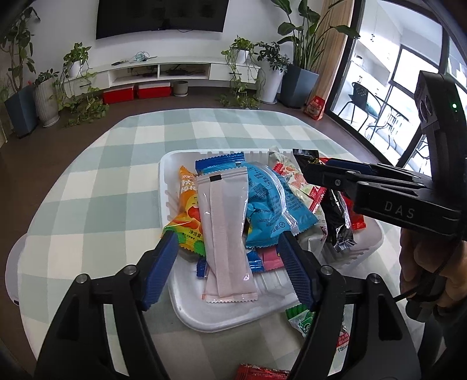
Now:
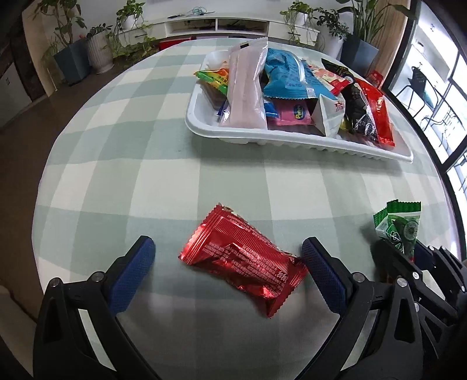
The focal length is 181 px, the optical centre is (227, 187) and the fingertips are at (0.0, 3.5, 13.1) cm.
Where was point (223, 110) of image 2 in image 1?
[203, 270]
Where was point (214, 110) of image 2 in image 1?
[190, 265]
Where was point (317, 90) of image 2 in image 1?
[299, 218]
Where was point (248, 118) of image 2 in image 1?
[238, 290]
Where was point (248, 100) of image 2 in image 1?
[235, 272]
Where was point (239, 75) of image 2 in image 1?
[218, 236]
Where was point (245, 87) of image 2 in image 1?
[230, 255]
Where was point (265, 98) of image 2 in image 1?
[248, 249]
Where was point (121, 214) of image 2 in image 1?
out of view
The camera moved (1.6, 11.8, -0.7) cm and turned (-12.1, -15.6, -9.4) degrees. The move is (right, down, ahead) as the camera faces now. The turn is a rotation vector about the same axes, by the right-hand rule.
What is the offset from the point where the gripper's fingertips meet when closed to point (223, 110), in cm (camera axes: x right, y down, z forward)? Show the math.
Same point in image 1: (203, 270)
Lens distortion: too large to triangulate
Estimated depth ~ 16.7 cm
Right of the camera ~ -0.4 cm
Down from the camera ~ -7.6 cm
From the fingertips = (right, down, depth) - fingertips = (-0.4, -7.6, 16.7) - (0.0, 3.5, 13.1) = (-0.4, -11.1, 3.6) cm
If I closed now, would that point be between the fingertips? no
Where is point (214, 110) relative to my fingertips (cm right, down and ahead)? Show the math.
Same point in image 1: (190, 265)
Lens distortion: too large to triangulate
Estimated depth ~ 17.0 cm
Right of the camera ~ -1.4 cm
Down from the camera ~ -7.7 cm
From the fingertips = (right, down, depth) - fingertips = (-1.4, -7.7, 17.0) - (0.0, 3.5, 13.1) = (-1.4, -11.2, 3.9) cm
If I closed now, would that point be between the fingertips? no
